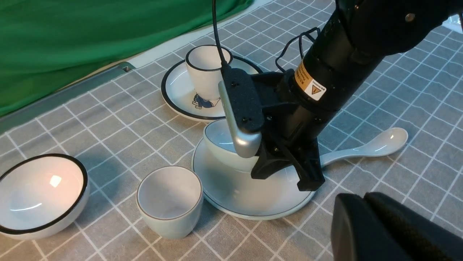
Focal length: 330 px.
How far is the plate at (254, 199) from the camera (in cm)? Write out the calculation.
Real span: about 15.7 cm
Edge pixels: (193, 170), (305, 204)
Span in pixels = sqrt((305 - 193)^2 + (204 - 170)^2) = 117 px
Depth = focal length * real span / span in pixels = 330 * 15.7 / 117 = 44.3 cm
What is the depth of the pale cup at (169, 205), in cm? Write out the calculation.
Real span: about 8.3 cm
Edge pixels: (169, 166), (169, 238)
Span in pixels = 238 - 166 = 72 px
Depth = focal length * real span / span in pixels = 330 * 8.3 / 72 = 38.0 cm
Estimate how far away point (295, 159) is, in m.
0.324
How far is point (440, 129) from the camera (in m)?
0.546
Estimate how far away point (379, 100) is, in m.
0.596
